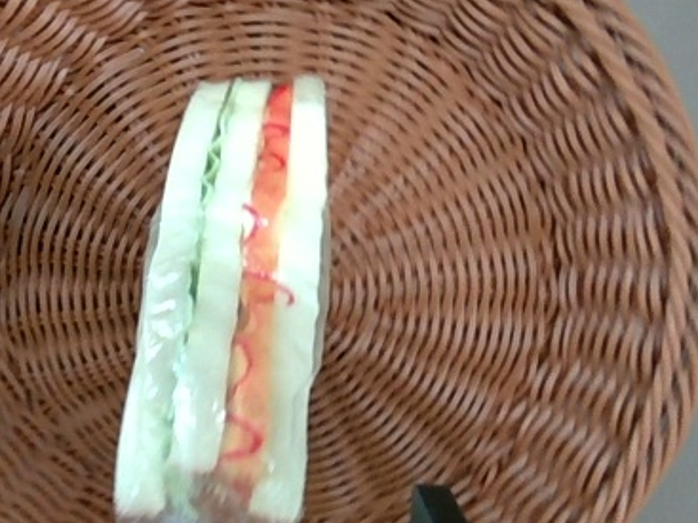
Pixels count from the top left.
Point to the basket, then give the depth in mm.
516,174, 278 mm
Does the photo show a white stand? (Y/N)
N
